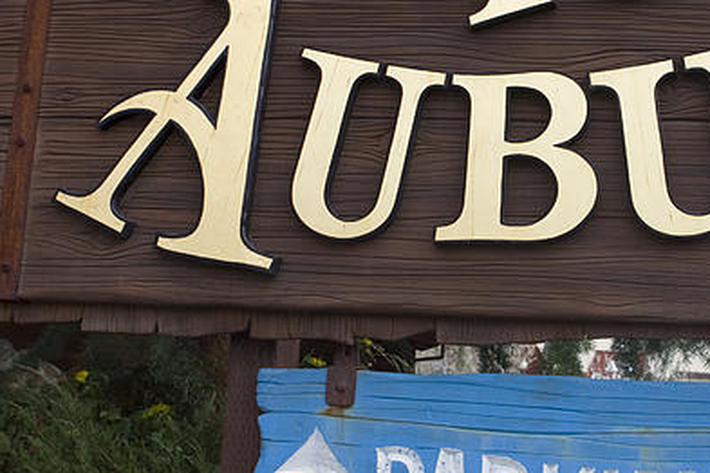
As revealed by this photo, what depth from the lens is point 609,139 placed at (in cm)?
283

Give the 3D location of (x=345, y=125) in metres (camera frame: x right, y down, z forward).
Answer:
(-0.02, -0.28, 2.99)

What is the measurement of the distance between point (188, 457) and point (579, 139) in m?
2.78

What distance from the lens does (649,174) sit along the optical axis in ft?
9.03

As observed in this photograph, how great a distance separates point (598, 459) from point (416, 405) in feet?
1.47

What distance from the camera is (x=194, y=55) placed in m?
3.15

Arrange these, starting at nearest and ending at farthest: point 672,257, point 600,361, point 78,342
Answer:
point 672,257
point 78,342
point 600,361

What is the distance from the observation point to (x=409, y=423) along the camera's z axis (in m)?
2.81

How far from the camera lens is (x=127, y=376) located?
718cm

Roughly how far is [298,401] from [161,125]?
788 mm

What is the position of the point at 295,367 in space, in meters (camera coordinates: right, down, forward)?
(-0.14, 0.32, 3.01)

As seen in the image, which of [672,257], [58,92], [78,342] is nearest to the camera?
[672,257]

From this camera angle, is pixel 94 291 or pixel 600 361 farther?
pixel 600 361

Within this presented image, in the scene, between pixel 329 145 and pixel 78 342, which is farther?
pixel 78 342

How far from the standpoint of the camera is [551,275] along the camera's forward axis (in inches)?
110

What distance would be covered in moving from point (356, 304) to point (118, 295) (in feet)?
2.02

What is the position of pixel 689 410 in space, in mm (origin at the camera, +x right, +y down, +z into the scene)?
(773, 406, 2686)

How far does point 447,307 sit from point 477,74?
587 millimetres

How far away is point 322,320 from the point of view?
2.97 metres

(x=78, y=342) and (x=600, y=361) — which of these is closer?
(x=78, y=342)

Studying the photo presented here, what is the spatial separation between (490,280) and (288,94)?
71cm

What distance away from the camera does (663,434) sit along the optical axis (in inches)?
105

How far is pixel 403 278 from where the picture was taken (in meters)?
2.90
